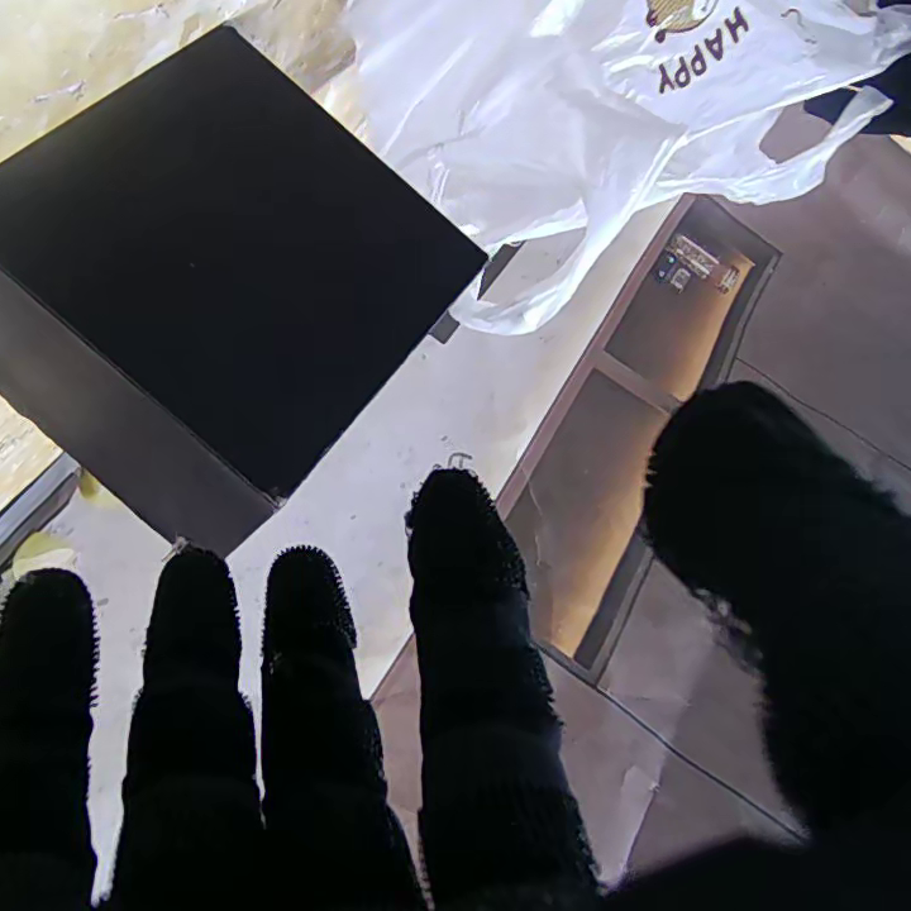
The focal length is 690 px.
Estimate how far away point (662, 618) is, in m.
0.631
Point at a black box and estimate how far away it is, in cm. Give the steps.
Location: (211, 270)
Edges: (38, 141), (351, 421)
Span in the image = sqrt((351 - 38)^2 + (421 - 141)^2) = 420 px
Real span ≈ 14.3 cm
Depth = focal length * real span / span in the image = 690 * 14.3 / 420 = 23.5 cm
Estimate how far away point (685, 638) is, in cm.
62.5
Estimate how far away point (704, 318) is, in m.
0.885
